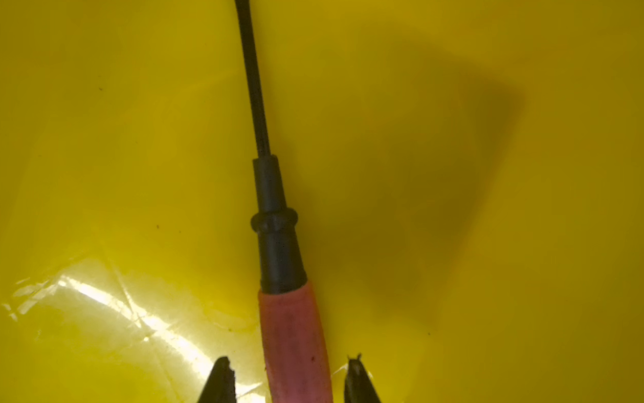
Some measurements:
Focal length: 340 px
**Question:** Does the spot at pixel <377, 365> lie farther from the camera than the spot at pixel <607, 393>?
**Answer:** yes

**Question:** Quick sanity check: the spot at pixel <367, 218> more than 7 centimetres out from the camera?
**Answer:** yes

**Question:** Can you tell how far the spot at pixel <162, 195> is from the camera, in centimeters? A rough figure will do. Write numbers in words.
**Answer:** twelve centimetres

**Question:** Tell me the distance from the viewpoint to the spot at pixel <52, 61>. (Unit: centimeters) A rough figure will do. Write numbers in words.
**Answer:** ten centimetres

**Question:** ok so the spot at pixel <13, 273> and the spot at pixel <632, 105>, which one is further away from the camera in this shot
**Answer:** the spot at pixel <13, 273>

